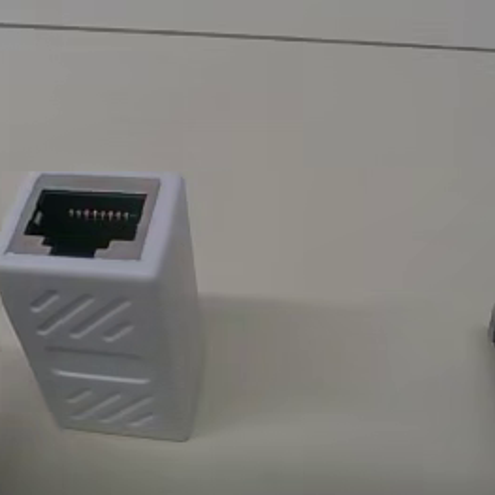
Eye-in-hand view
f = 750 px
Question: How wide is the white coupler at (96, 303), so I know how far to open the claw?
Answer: 2.7 cm

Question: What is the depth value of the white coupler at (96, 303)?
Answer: 9.1 cm

